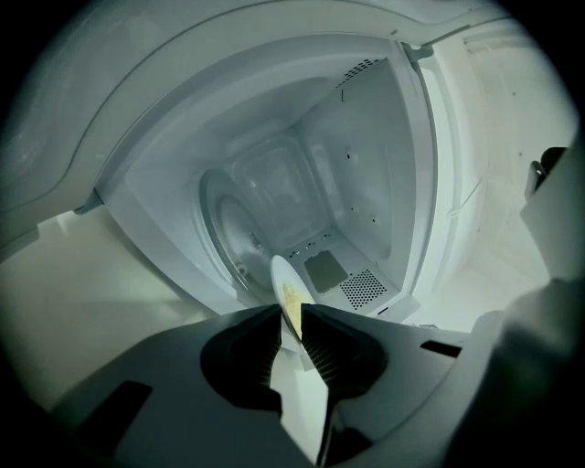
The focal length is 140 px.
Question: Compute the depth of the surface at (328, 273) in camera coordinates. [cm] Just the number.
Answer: 29.5

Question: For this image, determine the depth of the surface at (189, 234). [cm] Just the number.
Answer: 10.1

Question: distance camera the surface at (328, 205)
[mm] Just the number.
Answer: 353

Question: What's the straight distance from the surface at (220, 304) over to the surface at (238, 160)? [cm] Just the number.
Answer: 28.7

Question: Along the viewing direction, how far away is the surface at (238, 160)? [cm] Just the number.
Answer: 27.3

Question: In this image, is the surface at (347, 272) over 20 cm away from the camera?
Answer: Yes

